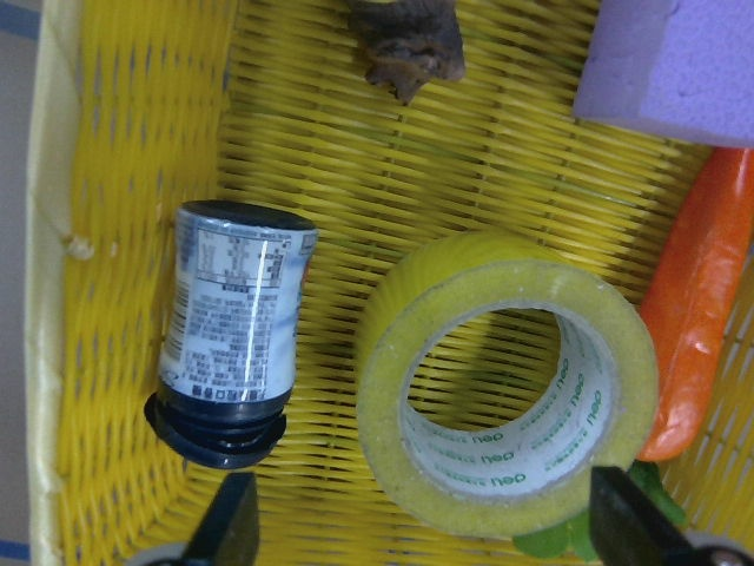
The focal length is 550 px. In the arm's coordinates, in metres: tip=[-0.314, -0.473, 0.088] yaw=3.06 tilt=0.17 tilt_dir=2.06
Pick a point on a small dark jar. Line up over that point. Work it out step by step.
Small dark jar: at (236, 318)
Spot straight below the gripper: (404, 424)
Offset right in the picture ≈ -0.056 m
Offset up in the picture ≈ 0.044 m
Picture right, in the arm's axes = (cos(yaw), sin(yaw)) = (cos(3.06), sin(3.06)) = (-0.997, 0.082)
Picture up, in the arm's axes = (-sin(yaw), cos(yaw)) = (-0.082, -0.997)
Move = offset right × picture right + offset up × picture up = -0.056 × (-0.997, 0.082) + 0.044 × (-0.082, -0.997) = (0.052, -0.048) m
Goal = tip + move = (-0.314, -0.473) + (0.052, -0.048) = (-0.262, -0.521) m
Distance to move = √(0.052² + (-0.048)²) = 0.071 m
Already lined up (within 0.02 m)? 0.071 ≥ 0.02, so no
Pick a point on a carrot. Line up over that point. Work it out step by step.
Carrot: at (707, 295)
Spot straight below the gripper: (404, 424)
Offset right in the picture ≈ 0.127 m
Offset up in the picture ≈ 0.034 m
Picture right, in the arm's axes = (cos(yaw), sin(yaw)) = (cos(3.06), sin(3.06)) = (-0.997, 0.082)
Picture up, in the arm's axes = (-sin(yaw), cos(yaw)) = (-0.082, -0.997)
Move = offset right × picture right + offset up × picture up = 0.127 × (-0.997, 0.082) + 0.034 × (-0.082, -0.997) = (-0.129, -0.023) m
Goal = tip + move = (-0.314, -0.473) + (-0.129, -0.023) = (-0.443, -0.496) m
Distance to move = √((-0.129)² + (-0.023)²) = 0.131 m
Already lined up (within 0.02 m)? 0.131 ≥ 0.02, so no
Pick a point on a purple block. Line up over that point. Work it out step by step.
Purple block: at (682, 59)
Spot straight below the gripper: (404, 424)
Offset right in the picture ≈ 0.086 m
Offset up in the picture ≈ 0.119 m
Picture right, in the arm's axes = (cos(yaw), sin(yaw)) = (cos(3.06), sin(3.06)) = (-0.997, 0.082)
Picture up, in the arm's axes = (-sin(yaw), cos(yaw)) = (-0.082, -0.997)
Move = offset right × picture right + offset up × picture up = 0.086 × (-0.997, 0.082) + 0.119 × (-0.082, -0.997) = (-0.096, -0.112) m
Goal = tip + move = (-0.314, -0.473) + (-0.096, -0.112) = (-0.410, -0.585) m
Distance to move = √((-0.096)² + (-0.112)²) = 0.148 m
Already lined up (within 0.02 m)? 0.148 ≥ 0.02, so no
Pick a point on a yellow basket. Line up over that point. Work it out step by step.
Yellow basket: at (118, 177)
Spot straight below the gripper: (404, 424)
Offset right in the picture ≈ -0.088 m
Offset up in the picture ≈ 0.089 m
Picture right, in the arm's axes = (cos(yaw), sin(yaw)) = (cos(3.06), sin(3.06)) = (-0.997, 0.082)
Picture up, in the arm's axes = (-sin(yaw), cos(yaw)) = (-0.082, -0.997)
Move = offset right × picture right + offset up × picture up = -0.088 × (-0.997, 0.082) + 0.089 × (-0.082, -0.997) = (0.080, -0.096) m
Goal = tip + move = (-0.314, -0.473) + (0.080, -0.096) = (-0.234, -0.569) m
Distance to move = √(0.080² + (-0.096)²) = 0.125 m
Already lined up (within 0.02 m)? 0.125 ≥ 0.02, so no
